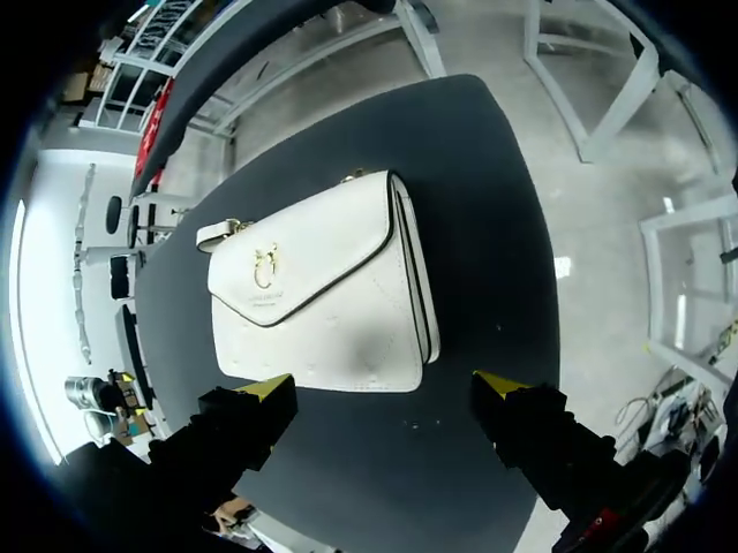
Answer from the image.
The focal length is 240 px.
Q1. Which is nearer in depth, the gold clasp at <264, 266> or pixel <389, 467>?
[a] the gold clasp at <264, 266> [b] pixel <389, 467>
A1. a

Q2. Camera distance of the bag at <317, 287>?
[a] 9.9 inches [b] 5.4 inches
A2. b

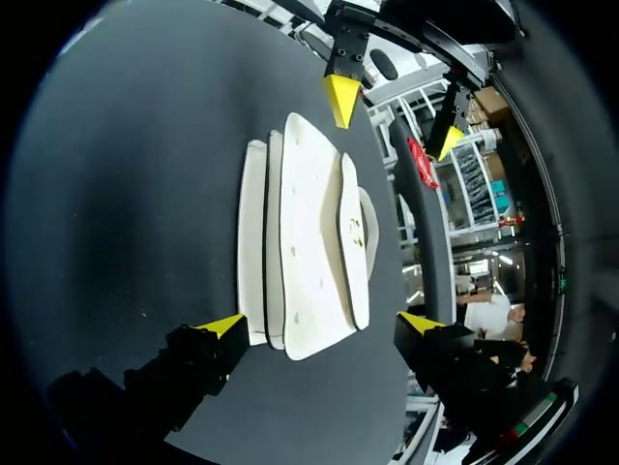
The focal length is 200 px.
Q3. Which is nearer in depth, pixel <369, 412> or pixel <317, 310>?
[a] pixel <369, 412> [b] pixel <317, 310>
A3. b

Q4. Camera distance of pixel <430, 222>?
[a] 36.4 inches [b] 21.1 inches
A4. a

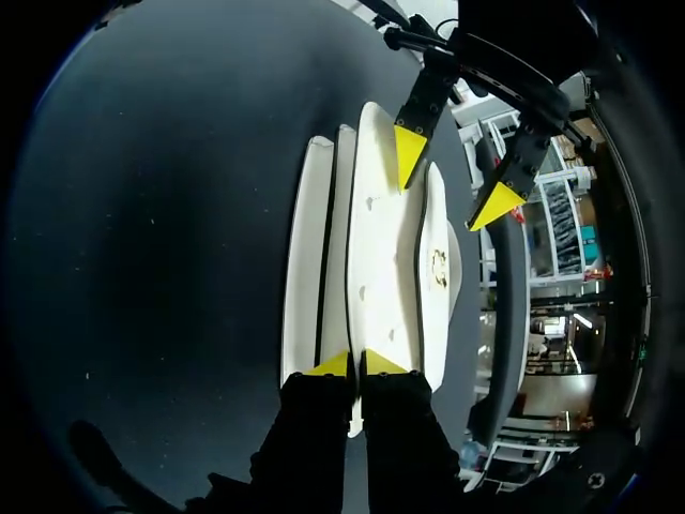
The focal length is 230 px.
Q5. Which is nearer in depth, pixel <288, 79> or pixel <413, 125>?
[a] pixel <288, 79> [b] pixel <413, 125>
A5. b

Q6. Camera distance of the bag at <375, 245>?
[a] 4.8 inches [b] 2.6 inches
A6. a

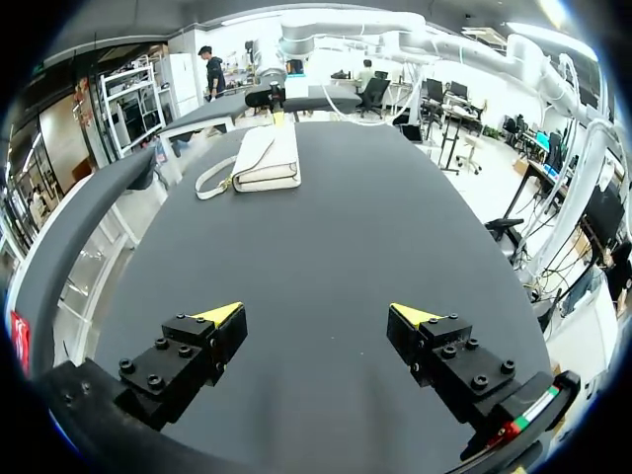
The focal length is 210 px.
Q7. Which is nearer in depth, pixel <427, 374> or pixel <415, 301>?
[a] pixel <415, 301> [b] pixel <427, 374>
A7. b

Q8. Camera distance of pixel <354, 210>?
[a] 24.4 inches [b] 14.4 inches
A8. b

